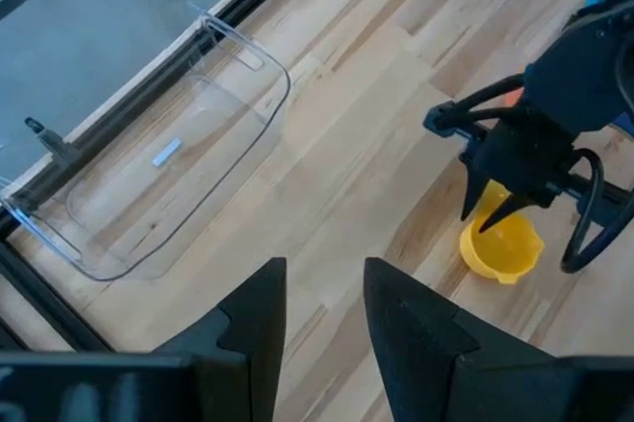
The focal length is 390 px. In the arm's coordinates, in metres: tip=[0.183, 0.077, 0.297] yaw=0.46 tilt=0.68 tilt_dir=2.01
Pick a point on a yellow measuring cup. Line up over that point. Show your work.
Yellow measuring cup: pixel (499, 251)
Where the gripper would land: (301, 324)
Offset right in the picture ≈ 0.211 m
Offset up in the picture ≈ 0.071 m
Picture right, in the arm's axes = (cos(yaw), sin(yaw)) = (cos(0.46), sin(0.46)) = (0.896, 0.444)
Picture up, in the arm's axes = (-sin(yaw), cos(yaw)) = (-0.444, 0.896)
Move = offset right · picture right + offset up · picture up = 0.211 · (0.896, 0.444) + 0.071 · (-0.444, 0.896) = (0.158, 0.157) m
Target = tip + move = (0.183, 0.077) + (0.158, 0.157) = (0.341, 0.234) m
Distance to move = √(0.158² + 0.157²) = 0.223 m
Lined up before moving (within 0.02 m)? 0.223 ≥ 0.02, so no
